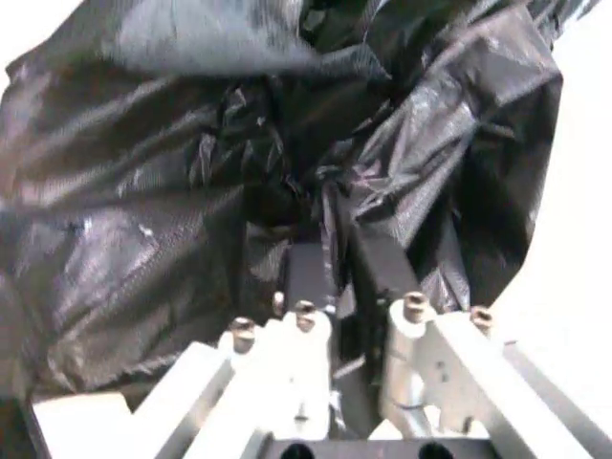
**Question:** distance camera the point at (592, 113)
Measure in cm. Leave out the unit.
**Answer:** 22.1

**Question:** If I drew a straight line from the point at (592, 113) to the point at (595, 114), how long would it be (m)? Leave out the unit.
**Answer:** 0.002

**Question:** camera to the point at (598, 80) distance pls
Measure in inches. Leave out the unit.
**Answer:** 8.6

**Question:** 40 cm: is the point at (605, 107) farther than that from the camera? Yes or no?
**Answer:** no

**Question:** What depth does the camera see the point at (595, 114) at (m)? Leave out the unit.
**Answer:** 0.221

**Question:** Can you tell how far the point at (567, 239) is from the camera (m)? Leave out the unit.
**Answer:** 0.227

